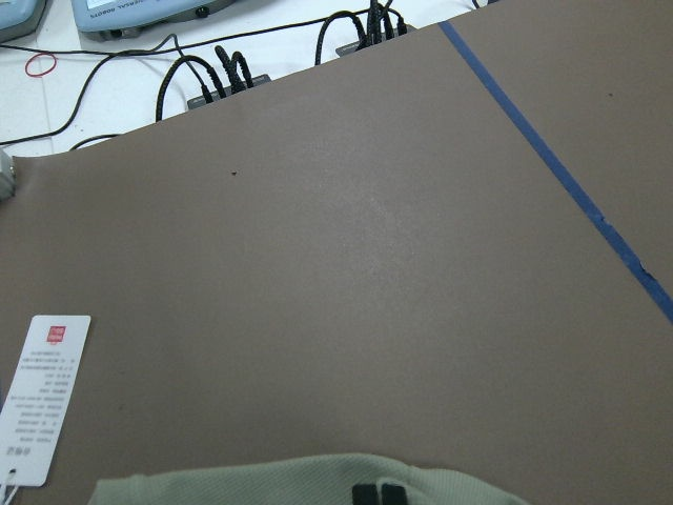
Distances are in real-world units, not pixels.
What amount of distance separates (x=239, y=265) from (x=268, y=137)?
113 mm

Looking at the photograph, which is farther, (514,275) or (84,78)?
(84,78)

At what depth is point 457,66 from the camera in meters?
0.402

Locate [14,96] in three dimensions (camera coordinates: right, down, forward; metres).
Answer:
(-0.387, -0.185, 0.578)

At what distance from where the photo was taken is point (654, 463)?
0.254m

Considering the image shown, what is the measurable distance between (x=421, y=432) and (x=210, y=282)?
162 mm

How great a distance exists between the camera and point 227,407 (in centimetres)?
28.4

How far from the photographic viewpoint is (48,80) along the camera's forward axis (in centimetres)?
58.6

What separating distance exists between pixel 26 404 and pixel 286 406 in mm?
159

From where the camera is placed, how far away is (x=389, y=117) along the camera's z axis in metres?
0.381

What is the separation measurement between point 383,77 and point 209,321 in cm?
24.1

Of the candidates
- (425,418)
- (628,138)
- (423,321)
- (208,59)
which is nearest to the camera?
(425,418)

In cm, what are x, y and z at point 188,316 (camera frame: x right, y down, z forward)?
(-9.6, 4.2, 31.3)

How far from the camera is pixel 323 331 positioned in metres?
0.301

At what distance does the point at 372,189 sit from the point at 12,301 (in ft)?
0.846

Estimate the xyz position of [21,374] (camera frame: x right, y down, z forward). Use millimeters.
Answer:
(-197, 77, 302)

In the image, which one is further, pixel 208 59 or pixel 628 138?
pixel 208 59

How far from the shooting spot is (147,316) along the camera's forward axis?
1.033 feet

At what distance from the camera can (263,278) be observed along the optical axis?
32.2 centimetres

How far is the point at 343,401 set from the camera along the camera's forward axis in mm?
281

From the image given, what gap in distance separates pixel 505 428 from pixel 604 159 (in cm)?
20.7

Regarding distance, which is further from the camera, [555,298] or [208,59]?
[208,59]

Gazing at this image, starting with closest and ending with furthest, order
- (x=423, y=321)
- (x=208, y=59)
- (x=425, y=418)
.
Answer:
(x=425, y=418)
(x=423, y=321)
(x=208, y=59)
